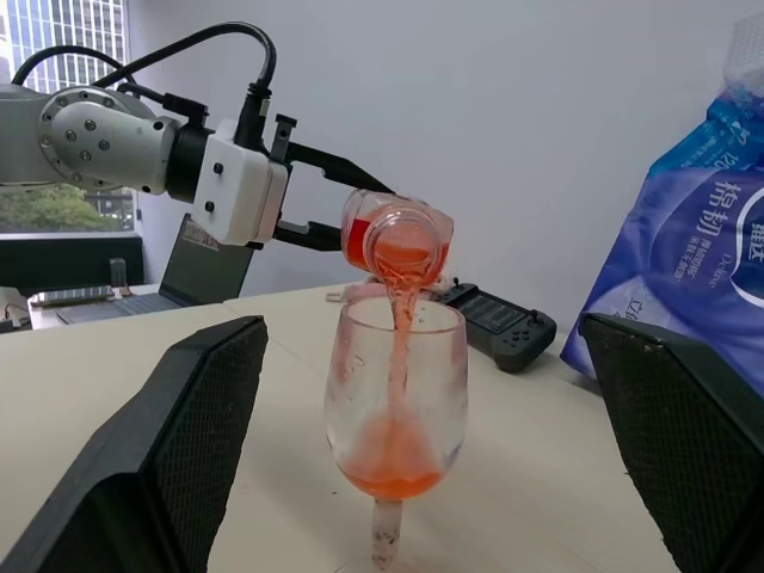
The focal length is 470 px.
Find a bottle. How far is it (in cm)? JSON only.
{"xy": [396, 238], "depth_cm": 21.0}
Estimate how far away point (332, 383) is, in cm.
22.4
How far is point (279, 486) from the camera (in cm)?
33.4
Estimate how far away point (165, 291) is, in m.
1.081
